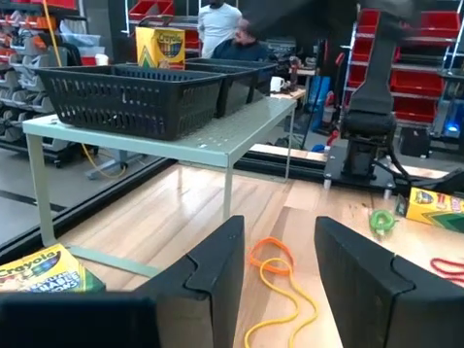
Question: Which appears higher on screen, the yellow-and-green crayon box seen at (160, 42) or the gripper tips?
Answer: The yellow-and-green crayon box seen at (160, 42)

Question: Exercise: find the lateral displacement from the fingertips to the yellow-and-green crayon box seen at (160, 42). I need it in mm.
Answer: Left: 125mm

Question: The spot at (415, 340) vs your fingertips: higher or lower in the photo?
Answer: Lower

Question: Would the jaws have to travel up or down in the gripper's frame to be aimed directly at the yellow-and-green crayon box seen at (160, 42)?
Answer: Up

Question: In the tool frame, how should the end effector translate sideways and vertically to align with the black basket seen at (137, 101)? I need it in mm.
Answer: Left: 110mm, up: 25mm

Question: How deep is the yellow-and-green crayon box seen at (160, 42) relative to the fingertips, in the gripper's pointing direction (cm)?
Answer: Around 32.0cm

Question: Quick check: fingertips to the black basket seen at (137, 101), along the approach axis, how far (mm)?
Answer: Around 177mm

